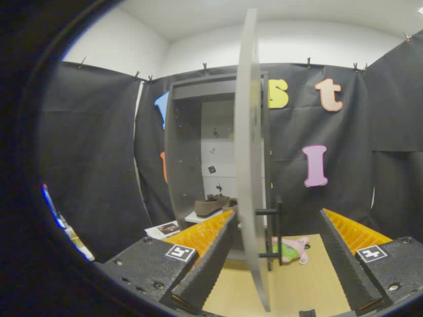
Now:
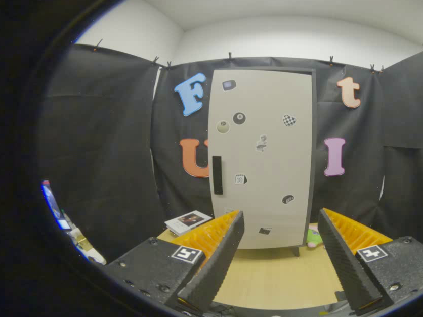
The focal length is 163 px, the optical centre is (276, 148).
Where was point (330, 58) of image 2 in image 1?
[308, 60]
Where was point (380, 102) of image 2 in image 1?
[366, 103]
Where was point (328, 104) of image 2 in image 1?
[306, 109]
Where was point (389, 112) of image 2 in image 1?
[376, 113]
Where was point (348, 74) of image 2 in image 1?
[328, 75]
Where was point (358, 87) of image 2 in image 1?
[339, 88]
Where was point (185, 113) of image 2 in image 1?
[164, 126]
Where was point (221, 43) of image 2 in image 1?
[204, 54]
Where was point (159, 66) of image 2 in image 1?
[141, 81]
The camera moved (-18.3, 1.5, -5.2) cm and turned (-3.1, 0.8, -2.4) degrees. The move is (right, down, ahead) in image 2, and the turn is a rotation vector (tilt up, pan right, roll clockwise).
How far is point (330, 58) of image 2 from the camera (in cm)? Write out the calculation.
Match in image 1: (308, 60)
Lens distortion: too large to triangulate
Depth ≈ 113.3 cm
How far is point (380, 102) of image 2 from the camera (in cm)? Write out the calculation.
Match in image 1: (366, 103)
Lens distortion: too large to triangulate
Depth ≈ 112.4 cm
